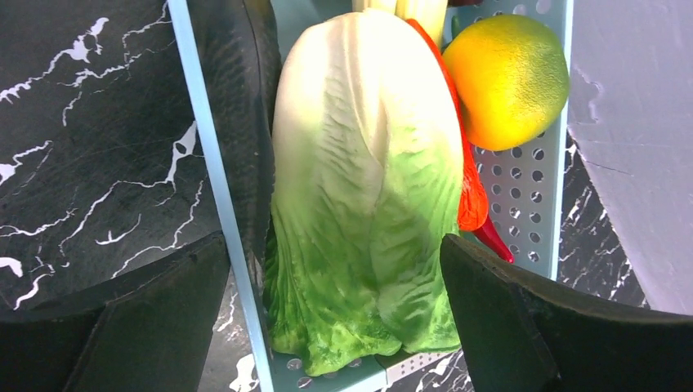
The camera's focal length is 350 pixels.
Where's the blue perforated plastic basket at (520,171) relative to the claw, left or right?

Right, no doubt.

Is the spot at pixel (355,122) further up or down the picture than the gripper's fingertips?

The spot at pixel (355,122) is further up in the picture.

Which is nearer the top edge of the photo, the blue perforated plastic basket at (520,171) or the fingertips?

The blue perforated plastic basket at (520,171) is closer to the top edge than the fingertips.

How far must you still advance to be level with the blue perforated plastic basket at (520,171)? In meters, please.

0.07 m or so.

